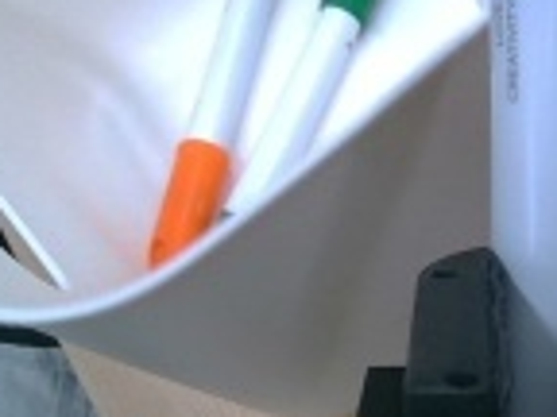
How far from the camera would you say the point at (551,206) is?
About 9 cm
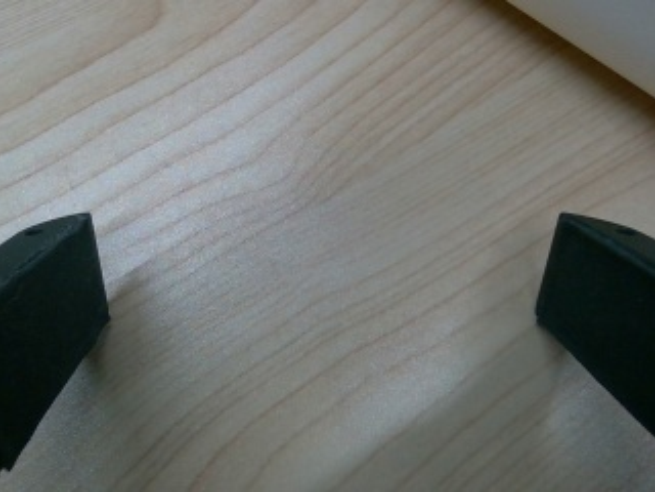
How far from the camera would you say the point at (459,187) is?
About 12 cm
